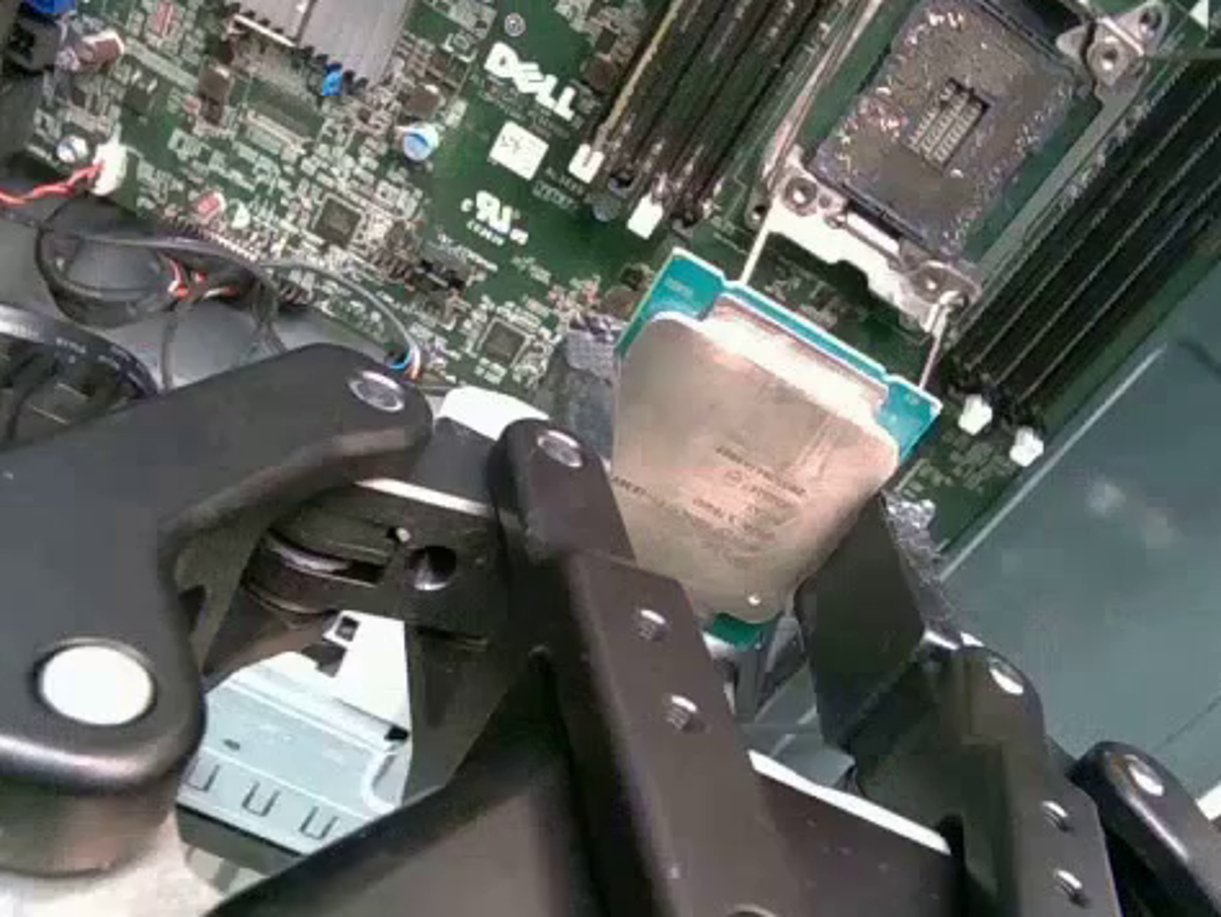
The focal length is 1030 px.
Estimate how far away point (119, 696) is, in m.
0.061
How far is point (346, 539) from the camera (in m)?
0.100
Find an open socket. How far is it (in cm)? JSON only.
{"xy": [949, 86], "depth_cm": 28.7}
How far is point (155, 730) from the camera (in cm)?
6.0
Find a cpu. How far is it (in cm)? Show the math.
Pixel: (761, 462)
Endpoints: (613, 361), (845, 527)
Size in pixels = √((845 - 613)² + (527 - 361)²) = 285 px
Real size ≈ 4.1 cm
Distance = focal length × real size / size in pixels = 1030 × 4.1 / 285 = 14.8 cm
